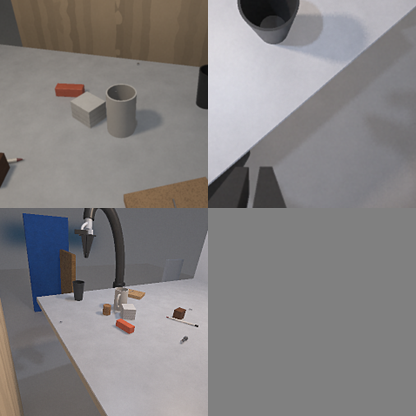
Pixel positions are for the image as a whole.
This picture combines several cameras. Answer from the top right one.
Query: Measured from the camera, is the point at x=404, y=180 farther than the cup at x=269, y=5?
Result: yes
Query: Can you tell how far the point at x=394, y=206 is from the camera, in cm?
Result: 114.9
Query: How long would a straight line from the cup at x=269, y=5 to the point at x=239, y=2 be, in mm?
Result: 76
